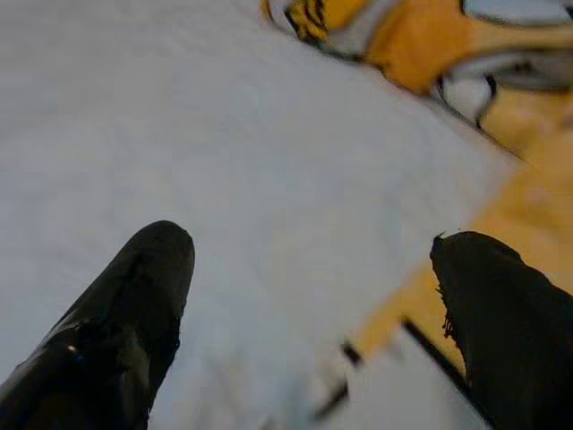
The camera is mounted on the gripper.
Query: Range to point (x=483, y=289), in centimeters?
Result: around 7.8 cm
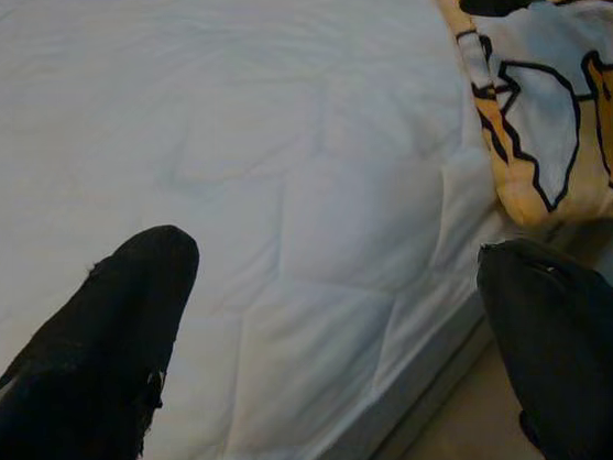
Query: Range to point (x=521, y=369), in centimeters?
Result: around 8.2 cm
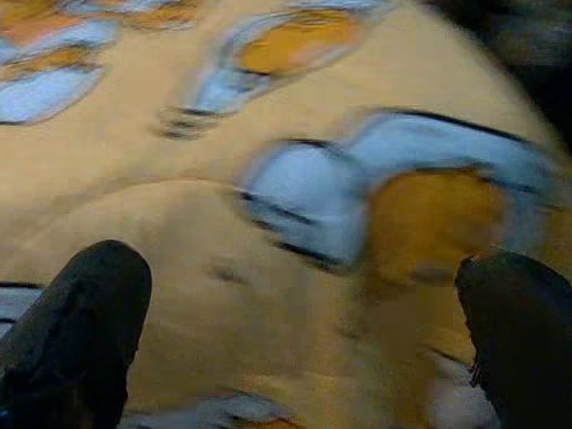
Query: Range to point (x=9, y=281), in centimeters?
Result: around 34.5 cm
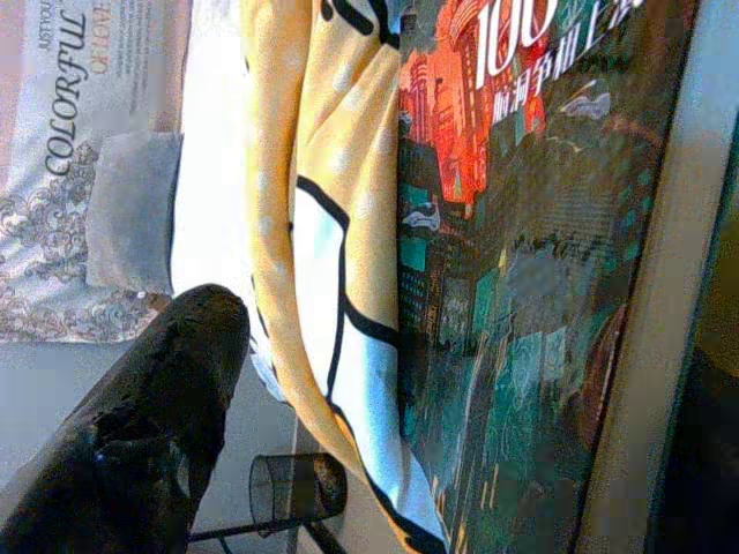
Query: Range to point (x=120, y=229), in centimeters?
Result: around 103.8 cm
